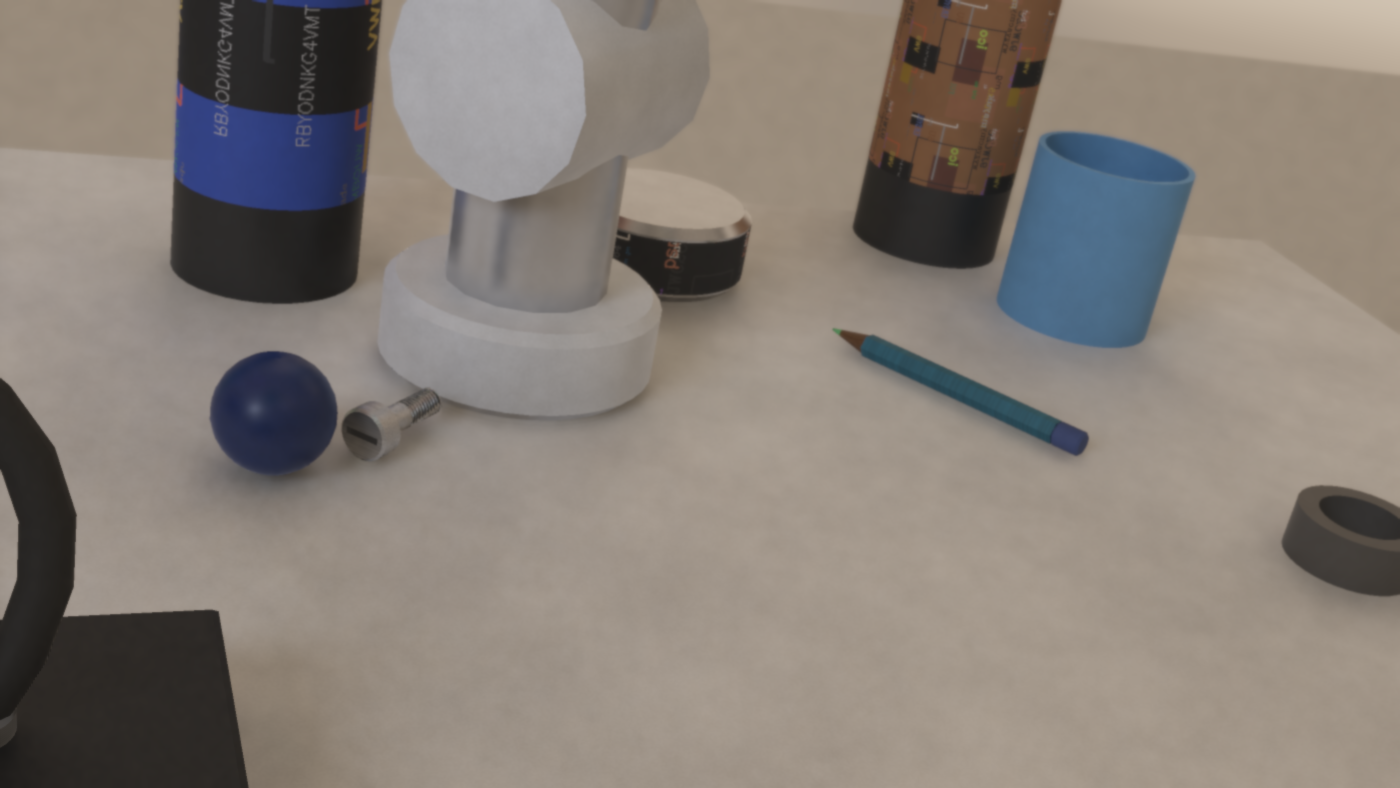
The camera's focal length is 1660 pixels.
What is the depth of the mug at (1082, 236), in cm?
76.1
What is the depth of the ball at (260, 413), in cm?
51.0
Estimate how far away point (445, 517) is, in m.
0.54
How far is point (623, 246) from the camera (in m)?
0.72
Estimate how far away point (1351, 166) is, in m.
4.59
